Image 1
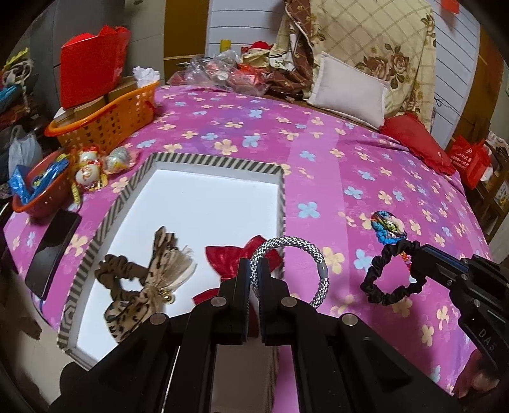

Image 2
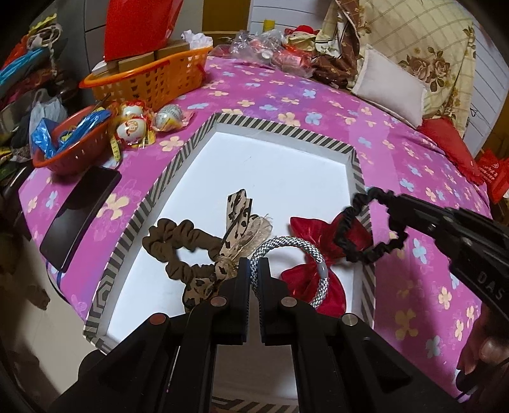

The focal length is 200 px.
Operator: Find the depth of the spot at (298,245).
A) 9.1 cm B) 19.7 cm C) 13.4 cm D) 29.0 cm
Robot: C) 13.4 cm
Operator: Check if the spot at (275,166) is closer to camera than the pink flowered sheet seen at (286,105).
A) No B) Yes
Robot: B) Yes
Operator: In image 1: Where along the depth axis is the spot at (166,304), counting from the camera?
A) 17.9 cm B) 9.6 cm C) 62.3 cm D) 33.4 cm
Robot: A) 17.9 cm
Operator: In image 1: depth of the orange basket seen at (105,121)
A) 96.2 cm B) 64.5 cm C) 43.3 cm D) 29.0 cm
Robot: D) 29.0 cm
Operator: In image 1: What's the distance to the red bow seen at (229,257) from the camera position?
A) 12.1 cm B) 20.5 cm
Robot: B) 20.5 cm
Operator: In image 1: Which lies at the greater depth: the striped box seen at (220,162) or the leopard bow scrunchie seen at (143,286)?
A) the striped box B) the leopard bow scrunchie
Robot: A) the striped box
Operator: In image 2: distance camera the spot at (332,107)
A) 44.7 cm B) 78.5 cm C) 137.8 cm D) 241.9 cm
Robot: A) 44.7 cm
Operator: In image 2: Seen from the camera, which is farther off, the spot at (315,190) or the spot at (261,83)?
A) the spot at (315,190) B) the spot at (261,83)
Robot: B) the spot at (261,83)
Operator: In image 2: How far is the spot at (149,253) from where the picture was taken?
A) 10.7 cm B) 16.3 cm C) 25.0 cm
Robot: B) 16.3 cm
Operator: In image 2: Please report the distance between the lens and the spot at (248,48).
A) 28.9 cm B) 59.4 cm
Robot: B) 59.4 cm
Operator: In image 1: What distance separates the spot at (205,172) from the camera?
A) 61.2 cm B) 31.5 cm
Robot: B) 31.5 cm
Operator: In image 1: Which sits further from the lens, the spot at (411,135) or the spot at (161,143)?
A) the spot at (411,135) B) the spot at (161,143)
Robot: A) the spot at (411,135)
